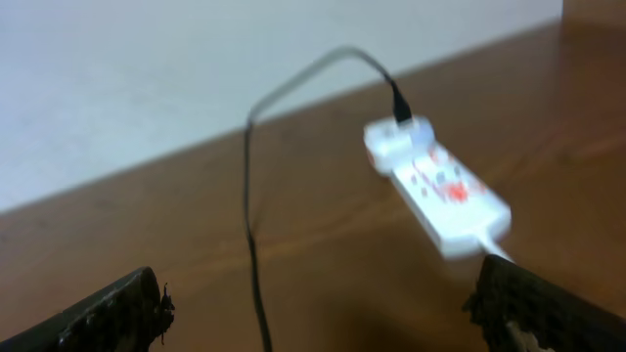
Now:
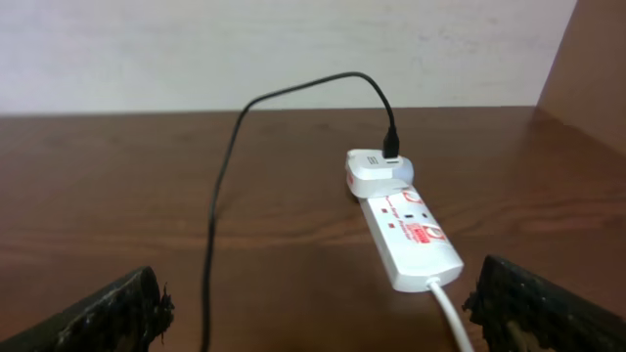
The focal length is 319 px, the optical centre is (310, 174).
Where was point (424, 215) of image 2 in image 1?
[456, 172]
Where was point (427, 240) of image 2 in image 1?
[466, 196]
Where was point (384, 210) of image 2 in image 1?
[414, 179]
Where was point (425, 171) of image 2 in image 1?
[451, 126]
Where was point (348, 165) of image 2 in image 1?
[366, 145]
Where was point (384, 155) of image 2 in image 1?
[398, 124]
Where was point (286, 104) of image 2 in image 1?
[296, 104]
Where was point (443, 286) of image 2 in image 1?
[496, 239]
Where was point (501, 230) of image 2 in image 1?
[549, 163]
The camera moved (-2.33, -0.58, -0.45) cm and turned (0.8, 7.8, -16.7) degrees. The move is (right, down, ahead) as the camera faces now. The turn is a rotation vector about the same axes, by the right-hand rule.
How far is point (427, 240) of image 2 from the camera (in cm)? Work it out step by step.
Same point in image 1: (466, 196)
Lens distortion: small
With the camera's turn undone = (466, 196) rotated by (-0.8, -7.8, 16.7) degrees = (403, 235)
Disparity in x = 403 - 427 = -24 px
Pixels from centre = 403 - 310 = 93 px
Depth = (focal length · move right - pixels from centre · move ahead) / disparity = (319 · (-2.33) - 93 · (-0.45)) / (-24) = (-743.27 - (-41.85)) / (-24) = -701.42 / (-24) = 29.2 cm
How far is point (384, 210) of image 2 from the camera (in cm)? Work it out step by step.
Same point in image 1: (414, 179)
Lens distortion: small
With the camera's turn undone = (414, 179) rotated by (-0.8, -7.8, 16.7) degrees = (362, 206)
Disparity in x = 362 - 384 = -22 px
Pixels from centre = 362 - 310 = 52 px
Depth = (focal length · move right - pixels from centre · move ahead) / disparity = (319 · (-2.33) - 52 · (-0.45)) / (-22) = (-743.27 - (-23.4)) / (-22) = -719.87 / (-22) = 32.7 cm
